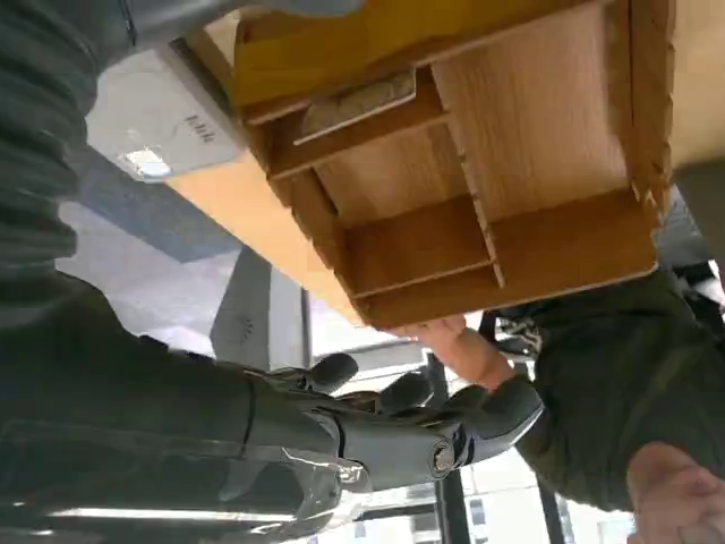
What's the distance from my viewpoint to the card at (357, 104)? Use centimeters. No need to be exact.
21 cm

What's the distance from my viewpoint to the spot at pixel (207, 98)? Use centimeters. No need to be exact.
29 cm

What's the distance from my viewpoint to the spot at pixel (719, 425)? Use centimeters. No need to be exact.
74 cm

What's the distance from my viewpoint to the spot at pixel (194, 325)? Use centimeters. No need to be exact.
275 cm

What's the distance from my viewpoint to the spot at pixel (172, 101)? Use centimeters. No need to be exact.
28 cm

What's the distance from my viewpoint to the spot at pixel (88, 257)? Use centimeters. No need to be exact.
200 cm

